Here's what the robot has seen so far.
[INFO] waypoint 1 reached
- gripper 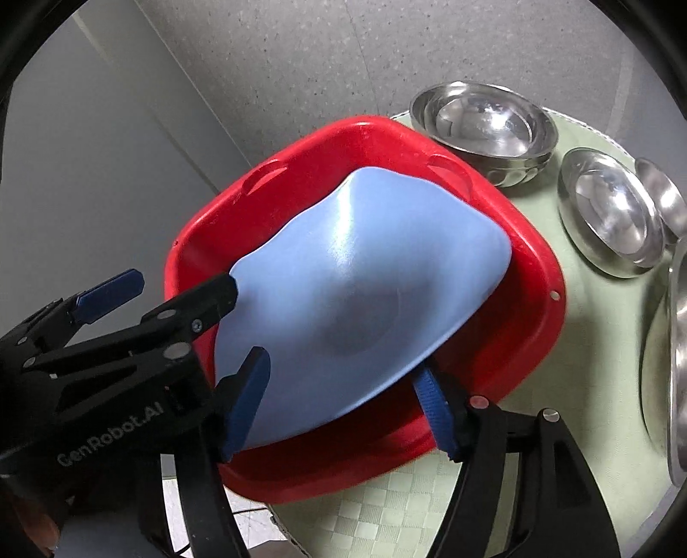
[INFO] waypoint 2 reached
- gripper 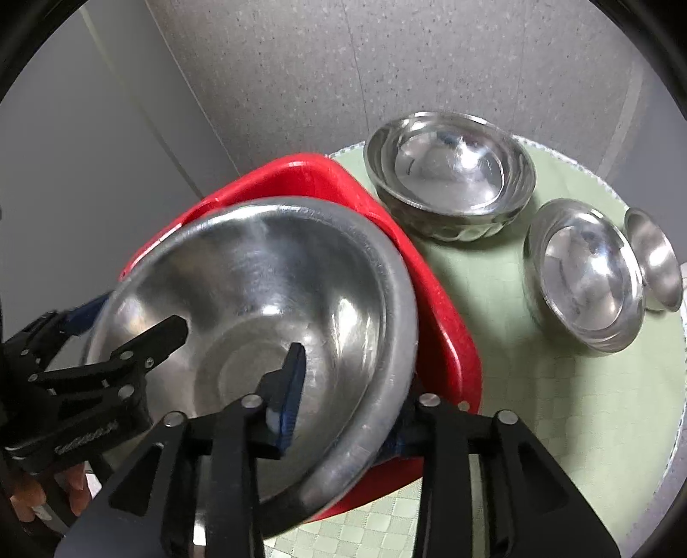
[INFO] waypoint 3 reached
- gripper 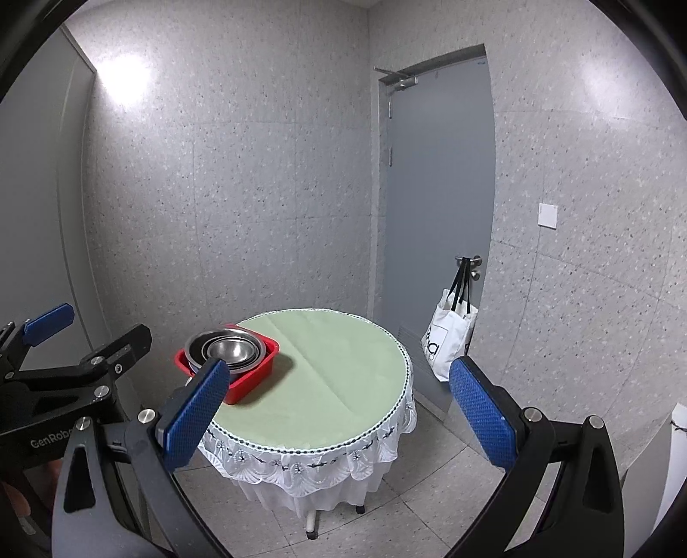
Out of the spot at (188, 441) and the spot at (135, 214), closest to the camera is the spot at (188, 441).
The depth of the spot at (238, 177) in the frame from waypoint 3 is 1307 mm.
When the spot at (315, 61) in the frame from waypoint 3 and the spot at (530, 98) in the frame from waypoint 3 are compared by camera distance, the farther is the spot at (315, 61) in the frame from waypoint 3.
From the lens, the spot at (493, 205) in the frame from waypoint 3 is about 1065 mm away.
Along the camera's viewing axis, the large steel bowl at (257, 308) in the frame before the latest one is 185 mm out.
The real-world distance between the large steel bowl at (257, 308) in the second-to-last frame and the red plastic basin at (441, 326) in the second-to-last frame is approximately 131 mm.
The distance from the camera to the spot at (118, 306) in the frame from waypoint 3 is 1122 mm.
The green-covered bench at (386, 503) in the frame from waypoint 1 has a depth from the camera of 134 mm.
